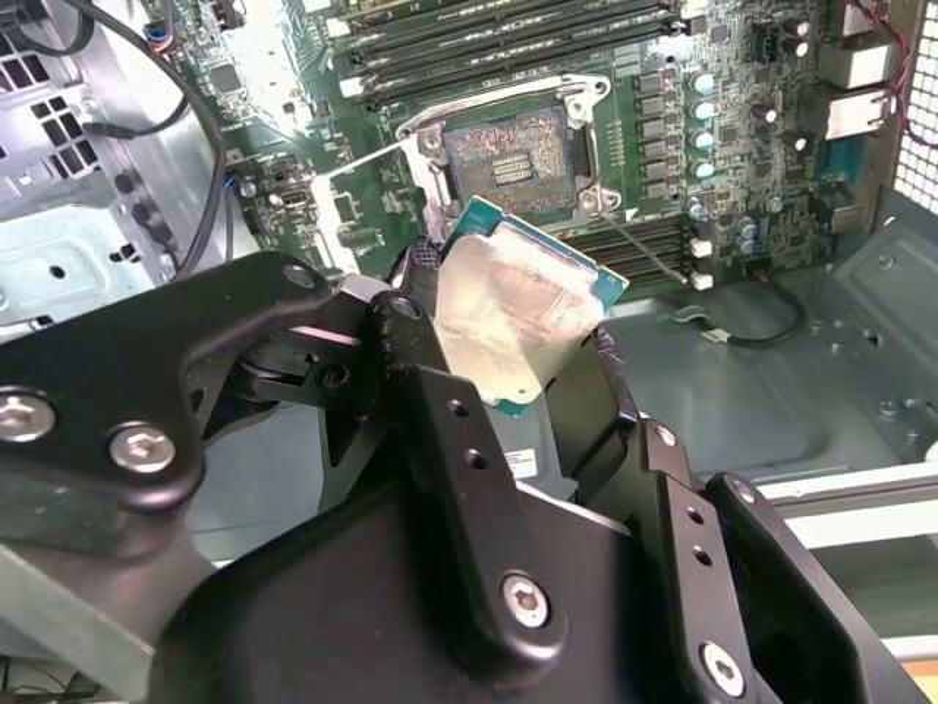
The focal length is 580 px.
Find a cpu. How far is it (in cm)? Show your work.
Pixel: (521, 308)
Edge pixels: (438, 273), (572, 350)
Apparent span = √((572 - 438)² + (350 - 273)²) = 155 px
True span ≈ 3.8 cm
Depth = focal length · true span / apparent span = 580 · 3.8 / 155 = 14.2 cm
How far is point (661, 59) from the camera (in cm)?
26.0
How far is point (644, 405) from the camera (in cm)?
27.2
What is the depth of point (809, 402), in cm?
24.7
